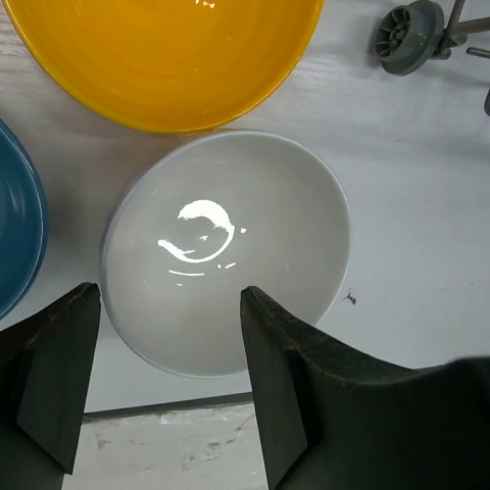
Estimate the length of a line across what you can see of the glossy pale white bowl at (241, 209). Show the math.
Physical span ~ 11.3 cm
Edges: (113, 322), (335, 179)
Apparent span = sqrt((335 - 113)**2 + (322 - 179)**2) = 264 px
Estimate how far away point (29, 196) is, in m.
0.167
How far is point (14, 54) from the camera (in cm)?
17.6
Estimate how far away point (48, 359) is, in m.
0.095
